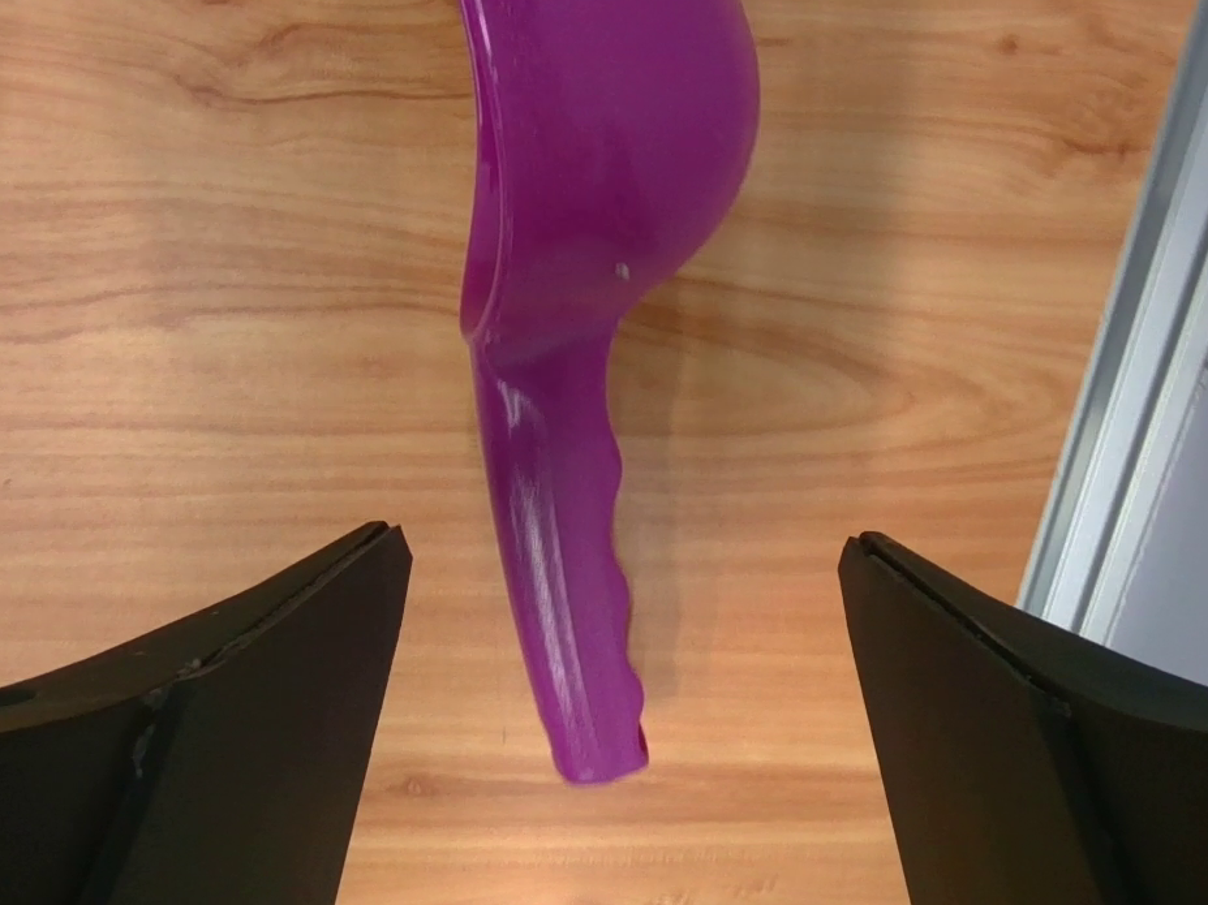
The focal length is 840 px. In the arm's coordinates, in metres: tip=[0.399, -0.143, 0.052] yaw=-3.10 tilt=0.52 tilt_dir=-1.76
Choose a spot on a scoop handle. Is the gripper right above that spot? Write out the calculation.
Scoop handle: at (562, 567)
Spot straight below the gripper: (607, 485)
Offset right in the image ≈ -0.011 m
Offset up in the image ≈ -0.016 m
Image right, in the arm's axes = (cos(yaw), sin(yaw)) = (cos(-3.10), sin(-3.10)) = (-0.999, -0.042)
Image up, in the arm's axes = (-sin(yaw), cos(yaw)) = (0.042, -0.999)
Move = offset right × image right + offset up × image up = -0.011 × (-0.999, -0.042) + (-0.016) × (0.042, -0.999) = (0.010, 0.016) m
Goal = tip + move = (0.399, -0.143) + (0.010, 0.016) = (0.409, -0.127) m
Distance to move = √(0.010² + 0.016²) = 0.019 m
Lined up (within 0.02 m)? 0.019 < 0.02, so yes
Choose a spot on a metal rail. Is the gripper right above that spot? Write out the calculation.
Metal rail: at (1153, 371)
Spot straight below the gripper: (607, 485)
Offset right in the image ≈ 0.142 m
Offset up in the image ≈ 0.009 m
Image right, in the arm's axes = (cos(yaw), sin(yaw)) = (cos(-3.10), sin(-3.10)) = (-0.999, -0.042)
Image up, in the arm's axes = (-sin(yaw), cos(yaw)) = (0.042, -0.999)
Move = offset right × image right + offset up × image up = 0.142 × (-0.999, -0.042) + 0.009 × (0.042, -0.999) = (-0.141, -0.015) m
Goal = tip + move = (0.399, -0.143) + (-0.141, -0.015) = (0.258, -0.158) m
Distance to move = √((-0.141)² + (-0.015)²) = 0.142 m
Lined up (within 0.02 m)? 0.142 ≥ 0.02, so no
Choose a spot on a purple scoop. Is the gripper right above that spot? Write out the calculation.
Purple scoop: at (585, 332)
Spot straight below the gripper: (607, 485)
Offset right in the image ≈ -0.004 m
Offset up in the image ≈ 0.033 m
Image right, in the arm's axes = (cos(yaw), sin(yaw)) = (cos(-3.10), sin(-3.10)) = (-0.999, -0.042)
Image up, in the arm's axes = (-sin(yaw), cos(yaw)) = (0.042, -0.999)
Move = offset right × image right + offset up × image up = -0.004 × (-0.999, -0.042) + 0.033 × (0.042, -0.999) = (0.005, -0.033) m
Goal = tip + move = (0.399, -0.143) + (0.005, -0.033) = (0.404, -0.176) m
Distance to move = √(0.005² + (-0.033)²) = 0.033 m
Lined up (within 0.02 m)? 0.033 ≥ 0.02, so no
